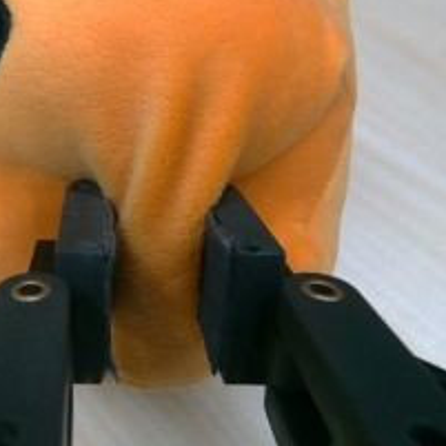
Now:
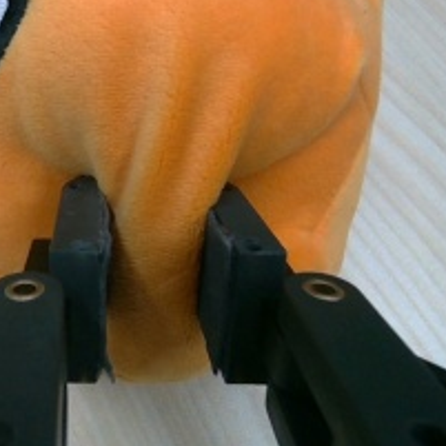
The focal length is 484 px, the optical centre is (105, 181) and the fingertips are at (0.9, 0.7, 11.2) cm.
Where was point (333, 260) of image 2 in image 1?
[329, 259]
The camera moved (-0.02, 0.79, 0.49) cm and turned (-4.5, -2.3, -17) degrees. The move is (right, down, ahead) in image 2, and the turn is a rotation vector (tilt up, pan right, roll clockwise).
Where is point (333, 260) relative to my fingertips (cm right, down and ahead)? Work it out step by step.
Same point in image 1: (329, 259)
Lens distortion: small
Corrected for the turn = (329, 259) rotated by (4.5, 2.3, 17) degrees = (322, 287)
Disparity in y = 287 - 260 = 27 px
Pixels from centre = 287 - 181 = 106 px
Depth = (focal length · move down - pixels from centre · move ahead) / disparity = (484 · 0.79 - 106 · 0.49) / 27 = (382.36 - 51.94) / 27 = 330.42 / 27 = 12.2 cm
Right of the camera = (x - centre x) · depth / focal length = (333 - 105) · 12.2 / 484 = 5.7 cm
Down from the camera = (y - centre y) · depth / focal length = (260 - 181) · 12.2 / 484 = 2.0 cm
Offset = (right, down, depth) - fingertips = (5.7, 2.0, 12.2) - (0.9, 0.7, 11.2) = (4.8, 1.3, 1.0) cm
Is that point where the fingertips would close? maybe
